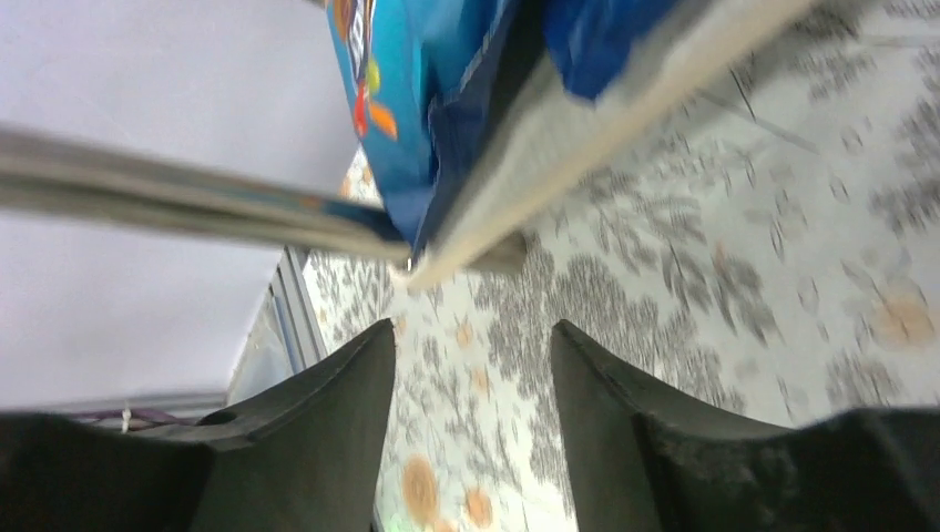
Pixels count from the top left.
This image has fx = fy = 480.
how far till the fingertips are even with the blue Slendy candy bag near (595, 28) Close to 3.1 centimeters.
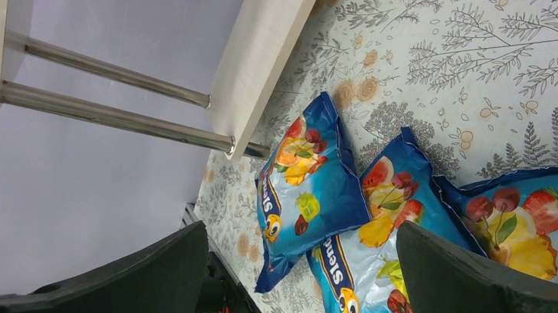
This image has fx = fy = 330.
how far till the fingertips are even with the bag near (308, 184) Close to 16.6 centimeters.
